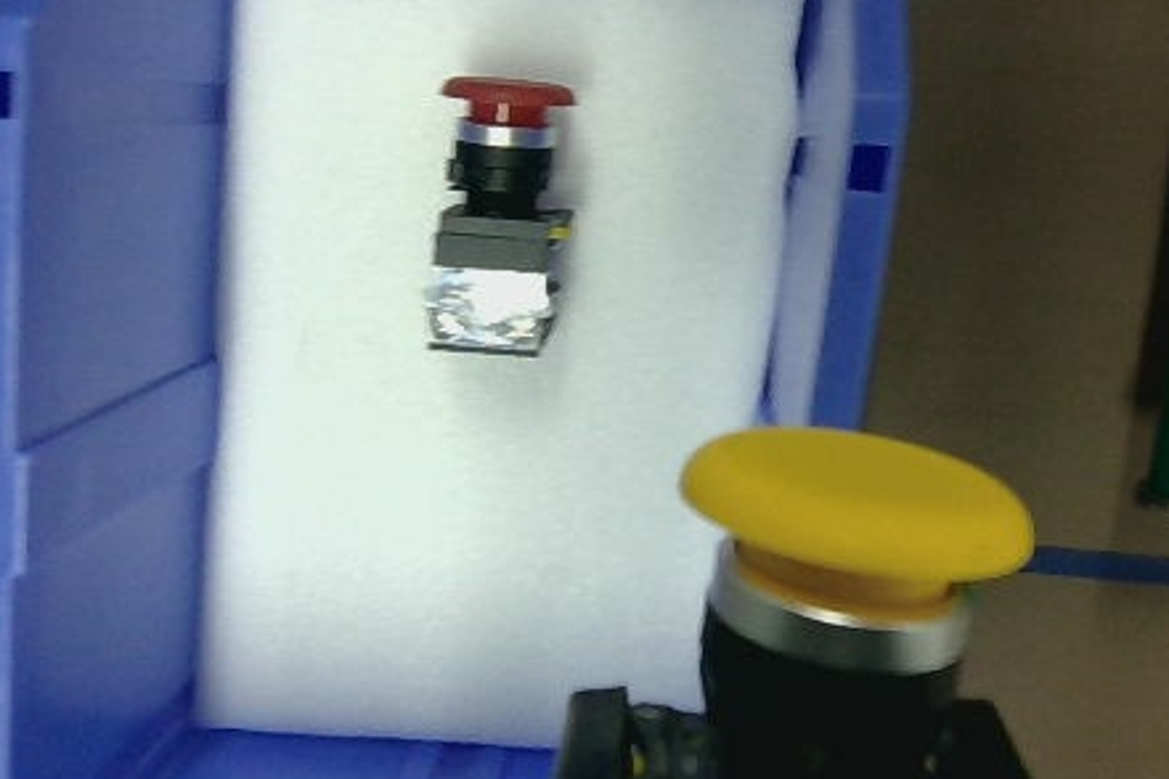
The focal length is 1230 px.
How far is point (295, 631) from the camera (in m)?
0.399
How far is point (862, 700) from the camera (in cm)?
13.9
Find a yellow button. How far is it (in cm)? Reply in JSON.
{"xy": [860, 504], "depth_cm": 14.5}
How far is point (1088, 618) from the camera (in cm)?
43.3
